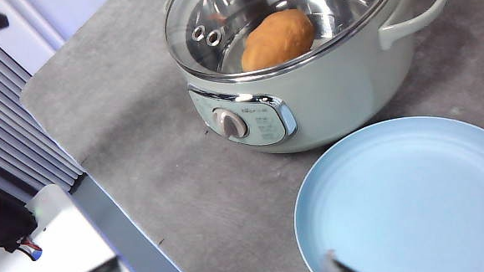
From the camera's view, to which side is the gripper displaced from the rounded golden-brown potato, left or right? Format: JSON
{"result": "left"}
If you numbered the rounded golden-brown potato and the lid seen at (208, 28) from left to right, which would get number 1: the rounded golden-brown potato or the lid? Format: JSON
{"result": "the lid"}
